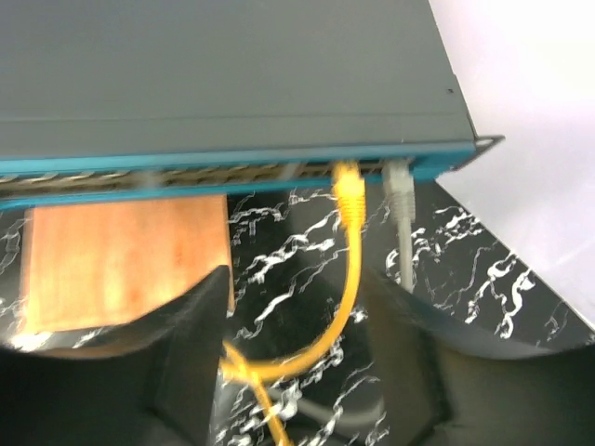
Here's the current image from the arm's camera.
Input: Tool tip moves 0.1 meters along its heading. Still short of the wooden board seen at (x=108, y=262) afterwards?
[a] Yes [b] No
Output: a
Input: Is the gripper to the left of the wooden board in the image?
[a] Yes [b] No
Output: b
